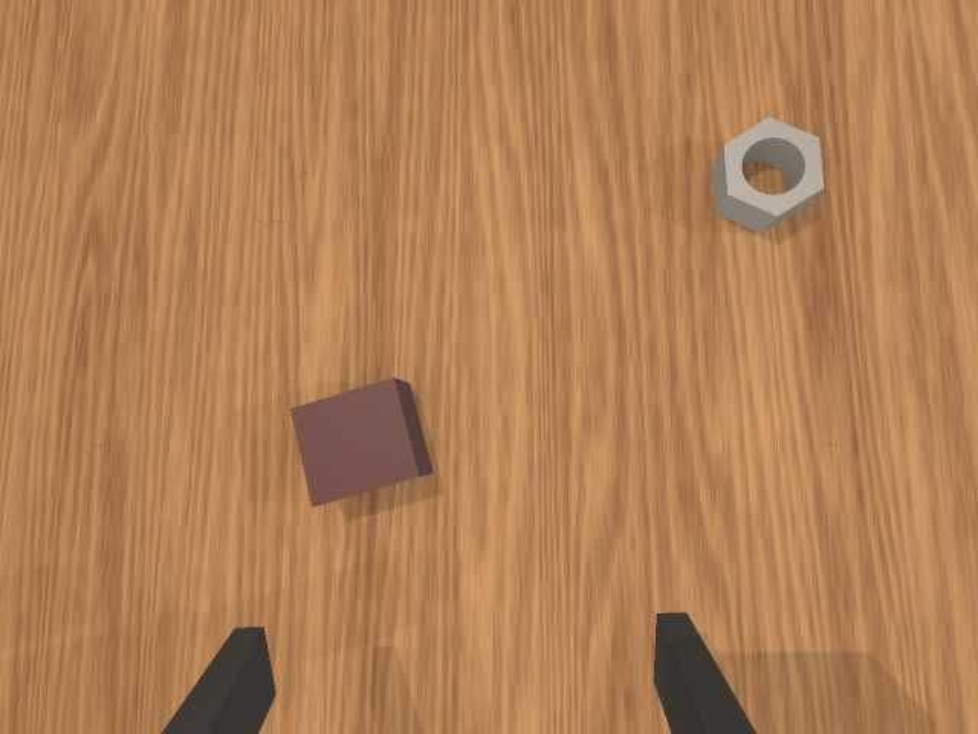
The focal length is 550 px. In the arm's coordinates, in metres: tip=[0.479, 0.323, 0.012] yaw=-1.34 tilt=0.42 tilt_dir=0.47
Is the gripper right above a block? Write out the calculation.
Block: at (361, 441)
Where the gripper would land: (490, 590)
Offset right in the picture: about -0.033 m
Offset up in the picture: about 0.046 m
Picture right, in the arm's axes = (cos(yaw), sin(yaw)) = (cos(-1.34), sin(-1.34)) = (0.229, -0.973)
Picture up, in the arm's axes = (-sin(yaw), cos(yaw)) = (0.973, 0.229)
Move = offset right * picture right + offset up * picture up = -0.033 * (0.229, -0.973) + 0.046 * (0.973, 0.229) = (0.037, 0.043) m
Target = tip + move = (0.479, 0.323) + (0.037, 0.043) = (0.516, 0.366) m
Length of the move = sqrt(0.037^2 + 0.043^2) = 0.057 m
Lined up (within 0.02 m)? 0.057 >= 0.02, so no
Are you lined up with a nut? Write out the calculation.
Nut: at (778, 153)
Where the gripper would land: (490, 590)
Offset right in the picture: about 0.092 m
Offset up in the picture: about 0.124 m
Picture right, in the arm's axes = (cos(yaw), sin(yaw)) = (cos(-1.34), sin(-1.34)) = (0.229, -0.973)
Picture up, in the arm's axes = (-sin(yaw), cos(yaw)) = (0.973, 0.229)
Move = offset right * picture right + offset up * picture up = 0.092 * (0.229, -0.973) + 0.124 * (0.973, 0.229) = (0.142, -0.061) m
Target = tip + move = (0.479, 0.323) + (0.142, -0.061) = (0.621, 0.262) m
Length of the move = sqrt(0.142^2 + (-0.061)^2) = 0.155 m
Lined up (within 0.02 m)? 0.155 >= 0.02, so no
